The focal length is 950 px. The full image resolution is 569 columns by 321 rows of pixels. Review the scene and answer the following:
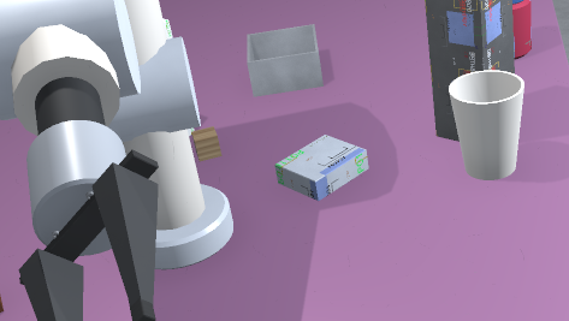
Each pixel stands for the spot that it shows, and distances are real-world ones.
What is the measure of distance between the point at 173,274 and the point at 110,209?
1.567 feet

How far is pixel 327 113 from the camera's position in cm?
123.5

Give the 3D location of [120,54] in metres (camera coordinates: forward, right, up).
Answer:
(0.654, -0.112, 0.072)

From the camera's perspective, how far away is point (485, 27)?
3.376 feet

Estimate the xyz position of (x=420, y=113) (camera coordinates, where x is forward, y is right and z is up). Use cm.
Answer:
(119.6, 17.0, 5.9)

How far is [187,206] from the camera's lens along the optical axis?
984 millimetres

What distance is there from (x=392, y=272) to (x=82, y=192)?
1.488 feet

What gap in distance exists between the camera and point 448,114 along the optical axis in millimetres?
1112

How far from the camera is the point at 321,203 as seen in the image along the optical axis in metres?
1.05

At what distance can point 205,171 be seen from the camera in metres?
1.16

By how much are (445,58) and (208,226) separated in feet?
1.08

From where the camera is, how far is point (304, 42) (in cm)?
137.8

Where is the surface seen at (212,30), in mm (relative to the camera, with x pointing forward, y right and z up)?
(1549, -117, 210)

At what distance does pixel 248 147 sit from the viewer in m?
1.19

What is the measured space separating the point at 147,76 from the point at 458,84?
0.35m

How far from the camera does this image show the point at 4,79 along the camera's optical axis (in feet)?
2.14
